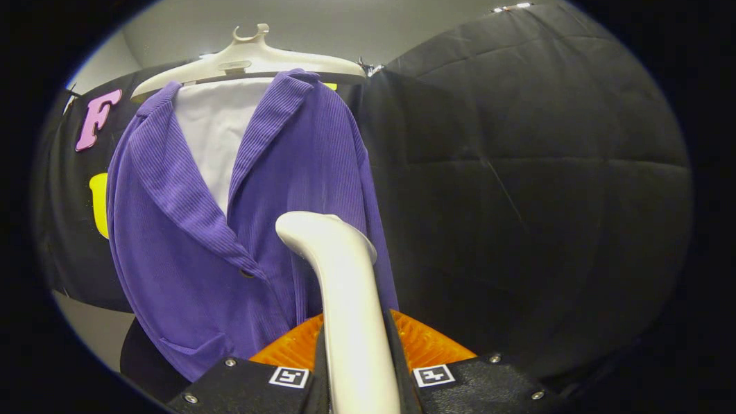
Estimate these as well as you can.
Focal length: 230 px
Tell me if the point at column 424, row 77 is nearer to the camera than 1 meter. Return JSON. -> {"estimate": true}
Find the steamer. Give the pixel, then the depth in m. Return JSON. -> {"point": [343, 303], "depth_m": 0.112}
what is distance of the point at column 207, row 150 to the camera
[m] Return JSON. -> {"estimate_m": 0.197}
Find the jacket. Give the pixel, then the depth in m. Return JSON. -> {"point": [216, 234], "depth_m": 0.175}
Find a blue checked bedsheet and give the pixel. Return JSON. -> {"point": null}
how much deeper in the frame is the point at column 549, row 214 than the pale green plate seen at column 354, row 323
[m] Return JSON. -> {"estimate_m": null}
